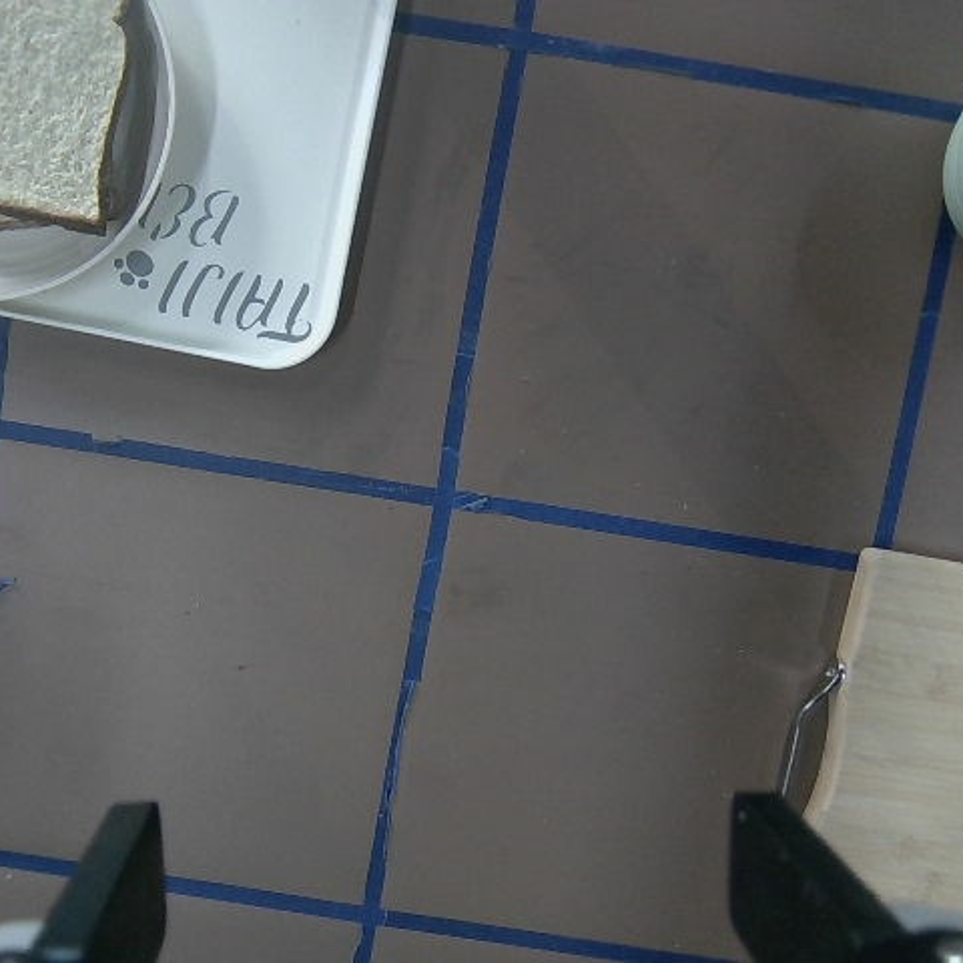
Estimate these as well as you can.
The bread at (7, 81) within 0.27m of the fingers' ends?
Nope.
